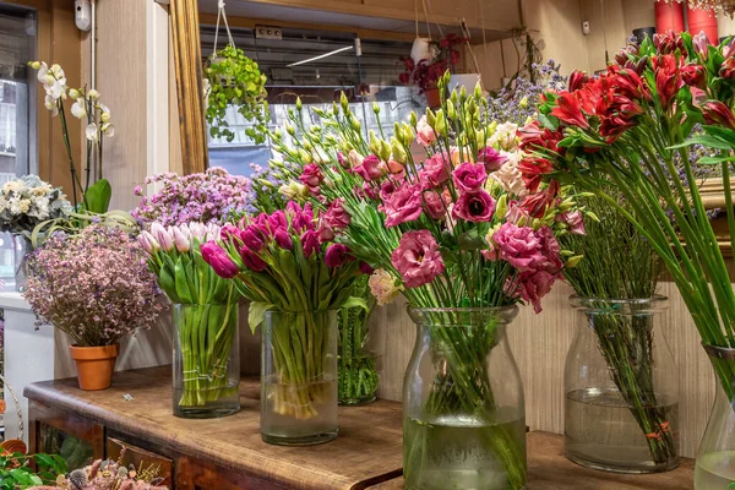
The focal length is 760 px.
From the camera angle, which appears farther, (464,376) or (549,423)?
(549,423)

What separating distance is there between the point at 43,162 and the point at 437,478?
1.67 meters

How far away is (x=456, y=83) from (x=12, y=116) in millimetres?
1346

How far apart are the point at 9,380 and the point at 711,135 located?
1703 millimetres

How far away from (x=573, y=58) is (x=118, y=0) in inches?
53.0

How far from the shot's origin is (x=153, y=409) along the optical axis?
4.28 feet

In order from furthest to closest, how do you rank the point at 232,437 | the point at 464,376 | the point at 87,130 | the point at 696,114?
the point at 87,130
the point at 232,437
the point at 464,376
the point at 696,114

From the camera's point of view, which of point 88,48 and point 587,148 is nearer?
point 587,148

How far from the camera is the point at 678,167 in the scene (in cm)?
96

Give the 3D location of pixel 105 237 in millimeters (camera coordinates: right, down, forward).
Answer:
(-530, -16, 1533)

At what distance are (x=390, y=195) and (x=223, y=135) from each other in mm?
1079

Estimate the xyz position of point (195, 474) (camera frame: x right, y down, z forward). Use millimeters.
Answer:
(-248, 331, 1090)

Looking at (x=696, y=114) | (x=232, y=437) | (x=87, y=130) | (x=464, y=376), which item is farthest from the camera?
(x=87, y=130)

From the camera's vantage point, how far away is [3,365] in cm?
184

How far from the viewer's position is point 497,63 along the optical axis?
1.32m

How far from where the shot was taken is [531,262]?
0.80m

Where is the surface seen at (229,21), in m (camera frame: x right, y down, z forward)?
(-0.33, -0.54, 1.82)

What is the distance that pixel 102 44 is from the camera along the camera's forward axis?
2.10 metres

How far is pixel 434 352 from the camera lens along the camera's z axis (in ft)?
2.78

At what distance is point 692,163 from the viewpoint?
3.26 ft

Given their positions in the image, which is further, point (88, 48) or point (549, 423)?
point (88, 48)

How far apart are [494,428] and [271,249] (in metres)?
0.40

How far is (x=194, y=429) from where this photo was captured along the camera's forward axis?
45.9 inches
